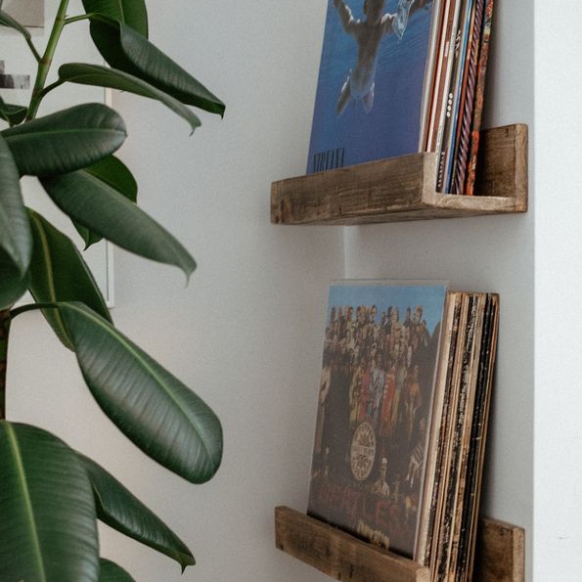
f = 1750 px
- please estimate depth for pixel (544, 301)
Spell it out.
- One hundred seventy-seven centimetres
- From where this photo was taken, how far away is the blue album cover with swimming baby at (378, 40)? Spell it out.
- One hundred ninety-one centimetres
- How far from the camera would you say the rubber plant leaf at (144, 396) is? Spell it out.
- One hundred forty-seven centimetres
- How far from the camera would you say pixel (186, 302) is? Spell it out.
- Two hundred eleven centimetres
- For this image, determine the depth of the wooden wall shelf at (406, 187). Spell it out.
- One hundred seventy-six centimetres
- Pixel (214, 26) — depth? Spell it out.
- Two hundred ten centimetres
